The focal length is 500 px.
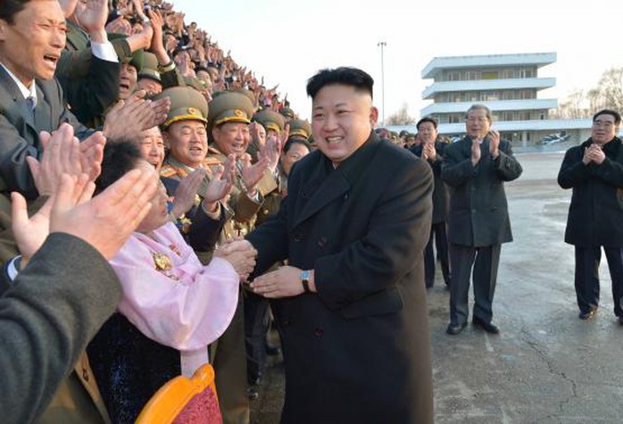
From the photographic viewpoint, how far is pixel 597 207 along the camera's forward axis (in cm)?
495

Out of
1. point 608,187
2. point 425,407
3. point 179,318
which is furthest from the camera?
point 608,187

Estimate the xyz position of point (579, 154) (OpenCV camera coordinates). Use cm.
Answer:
(280, -60, 520)

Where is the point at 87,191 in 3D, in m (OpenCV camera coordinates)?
(-0.49, -0.05, 1.10)

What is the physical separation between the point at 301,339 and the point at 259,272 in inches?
16.0

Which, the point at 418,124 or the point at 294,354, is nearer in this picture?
the point at 294,354

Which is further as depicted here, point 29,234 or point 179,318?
point 179,318

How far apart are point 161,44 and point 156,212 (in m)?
2.74

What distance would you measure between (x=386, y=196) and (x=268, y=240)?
2.08ft

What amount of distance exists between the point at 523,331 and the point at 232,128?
10.7ft

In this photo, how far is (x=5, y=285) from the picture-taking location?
4.32ft

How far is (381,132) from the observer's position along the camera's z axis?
10.6m

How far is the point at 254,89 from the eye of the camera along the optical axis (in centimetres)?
1384

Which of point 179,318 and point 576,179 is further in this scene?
point 576,179

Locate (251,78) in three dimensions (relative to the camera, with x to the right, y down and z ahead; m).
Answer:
(-1.91, -4.24, 15.80)

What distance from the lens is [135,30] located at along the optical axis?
5648mm

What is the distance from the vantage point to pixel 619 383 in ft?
11.9

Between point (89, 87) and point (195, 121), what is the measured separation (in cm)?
67

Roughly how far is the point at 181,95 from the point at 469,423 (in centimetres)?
281

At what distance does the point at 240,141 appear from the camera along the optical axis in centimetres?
406

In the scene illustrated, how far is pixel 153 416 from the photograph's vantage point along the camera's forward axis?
1162 millimetres

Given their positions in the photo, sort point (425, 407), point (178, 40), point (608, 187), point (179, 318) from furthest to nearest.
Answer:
point (178, 40), point (608, 187), point (425, 407), point (179, 318)

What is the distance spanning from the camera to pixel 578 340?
4.43 metres
